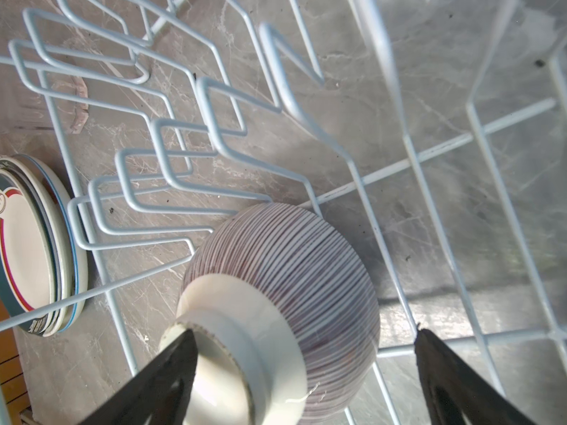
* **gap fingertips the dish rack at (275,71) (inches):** 4
